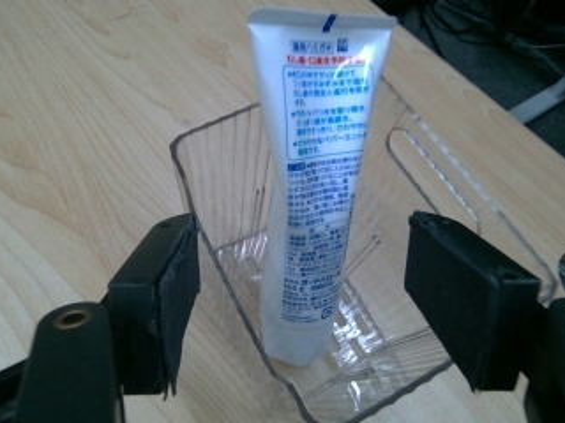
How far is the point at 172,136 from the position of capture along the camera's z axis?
0.270 m

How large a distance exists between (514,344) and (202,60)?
30.5 centimetres

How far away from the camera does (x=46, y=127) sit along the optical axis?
25.6 centimetres

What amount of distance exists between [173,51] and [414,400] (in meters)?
0.303

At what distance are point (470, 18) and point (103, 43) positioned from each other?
1.744 m

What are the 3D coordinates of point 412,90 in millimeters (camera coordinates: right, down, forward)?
(112, -105, 335)

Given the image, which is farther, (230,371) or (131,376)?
(230,371)

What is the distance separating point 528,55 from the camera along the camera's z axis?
157.4cm

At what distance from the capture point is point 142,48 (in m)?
0.309

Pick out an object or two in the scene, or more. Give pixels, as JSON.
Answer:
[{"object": "clear plastic container", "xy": [225, 173]}, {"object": "white toothpaste tube", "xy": [318, 177]}]

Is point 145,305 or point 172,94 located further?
point 172,94

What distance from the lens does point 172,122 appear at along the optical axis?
277mm

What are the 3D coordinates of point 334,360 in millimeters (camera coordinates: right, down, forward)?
(29, 82, 212)

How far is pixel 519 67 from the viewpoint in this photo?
1521 millimetres

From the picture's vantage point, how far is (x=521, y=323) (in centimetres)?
6.9

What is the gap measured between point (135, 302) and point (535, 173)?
33.7cm

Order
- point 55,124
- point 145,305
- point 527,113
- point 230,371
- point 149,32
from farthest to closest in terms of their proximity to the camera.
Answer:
point 527,113, point 149,32, point 55,124, point 230,371, point 145,305

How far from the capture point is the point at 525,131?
333 mm
